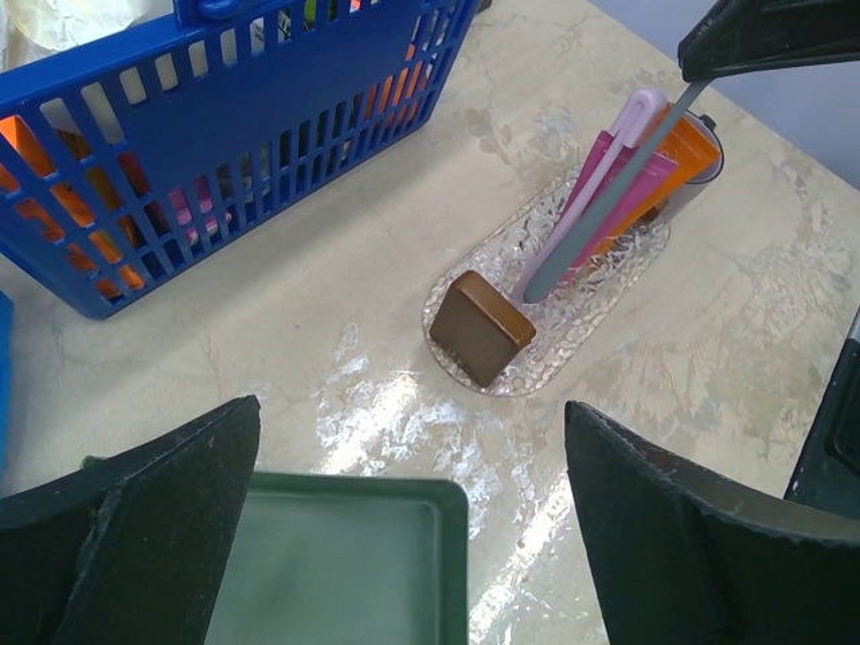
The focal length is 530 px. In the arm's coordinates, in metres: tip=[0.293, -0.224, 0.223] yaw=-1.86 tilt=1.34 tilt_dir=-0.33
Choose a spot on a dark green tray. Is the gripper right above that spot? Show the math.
Dark green tray: pixel (344, 561)
Going straight down, the gripper lands at: (365, 519)
Offset right in the picture ≈ -0.012 m
Offset up in the picture ≈ -0.024 m
Picture right, in the arm's axes = (cos(yaw), sin(yaw)) = (cos(-1.86), sin(-1.86)) = (-0.285, -0.958)
Picture up, in the arm's axes = (-sin(yaw), cos(yaw)) = (0.958, -0.285)
Move = offset right · picture right + offset up · picture up = -0.012 · (-0.285, -0.958) + (-0.024) · (0.958, -0.285) = (-0.020, 0.018) m
Goal = tip + move = (0.293, -0.224) + (-0.020, 0.018) = (0.273, -0.206) m
Length of the move = √((-0.020)² + 0.018²) = 0.027 m
Lined up (within 0.02 m)? 0.027 ≥ 0.02, so no
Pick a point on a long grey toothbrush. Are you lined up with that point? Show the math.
Long grey toothbrush: pixel (569, 249)
Going straight down, the gripper lands at: (365, 519)
Offset right in the picture ≈ 0.108 m
Offset up in the picture ≈ 0.143 m
Picture right, in the arm's axes = (cos(yaw), sin(yaw)) = (cos(-1.86), sin(-1.86)) = (-0.285, -0.958)
Picture up, in the arm's axes = (-sin(yaw), cos(yaw)) = (0.958, -0.285)
Move = offset right · picture right + offset up · picture up = 0.108 · (-0.285, -0.958) + 0.143 · (0.958, -0.285) = (0.106, -0.144) m
Goal = tip + move = (0.293, -0.224) + (0.106, -0.144) = (0.399, -0.368) m
Length of the move = √(0.106² + (-0.144)²) = 0.179 m
Lined up (within 0.02 m)? 0.179 ≥ 0.02, so no
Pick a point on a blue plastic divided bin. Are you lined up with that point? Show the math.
Blue plastic divided bin: pixel (159, 137)
Going straight down, the gripper lands at: (365, 519)
Offset right in the picture ≈ -0.120 m
Offset up in the picture ≈ 0.156 m
Picture right, in the arm's axes = (cos(yaw), sin(yaw)) = (cos(-1.86), sin(-1.86)) = (-0.285, -0.958)
Picture up, in the arm's axes = (-sin(yaw), cos(yaw)) = (0.958, -0.285)
Move = offset right · picture right + offset up · picture up = -0.120 · (-0.285, -0.958) + 0.156 · (0.958, -0.285) = (0.184, 0.070) m
Goal = tip + move = (0.293, -0.224) + (0.184, 0.070) = (0.477, -0.154) m
Length of the move = √(0.184² + 0.070²) = 0.197 m
Lined up (within 0.02 m)? 0.197 ≥ 0.02, so no
